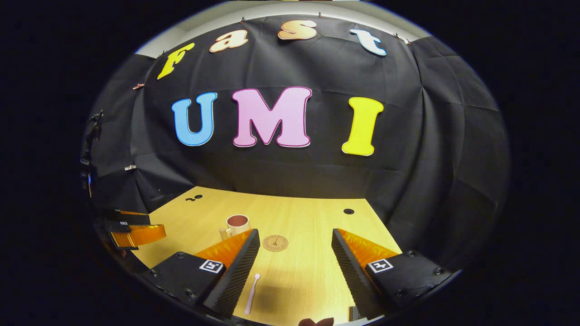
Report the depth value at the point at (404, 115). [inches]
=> Somewhere near 20.0 in.
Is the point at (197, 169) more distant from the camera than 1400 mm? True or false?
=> false
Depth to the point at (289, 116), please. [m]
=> Looks like 0.583 m.
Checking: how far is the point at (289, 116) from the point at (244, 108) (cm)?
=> About 20.7 cm, straight-line.
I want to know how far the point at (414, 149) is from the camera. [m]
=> 0.552 m, roughly.
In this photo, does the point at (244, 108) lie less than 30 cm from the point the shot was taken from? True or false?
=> false
